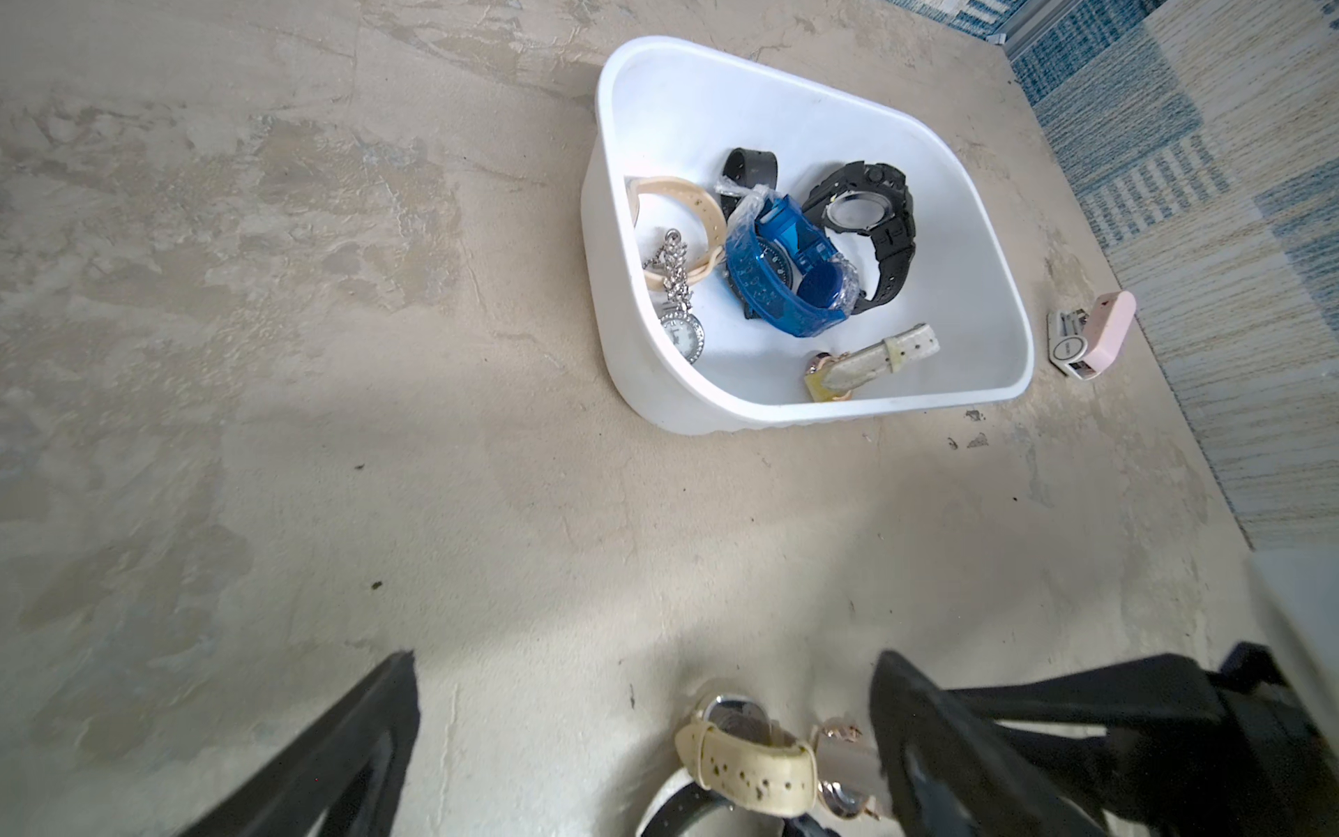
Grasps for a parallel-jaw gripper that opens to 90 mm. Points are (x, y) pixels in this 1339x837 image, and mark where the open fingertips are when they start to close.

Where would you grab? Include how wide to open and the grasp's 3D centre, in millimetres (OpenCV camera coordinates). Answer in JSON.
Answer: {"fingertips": [[833, 333], [870, 457]], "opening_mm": 59, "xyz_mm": [98, -6, 225]}

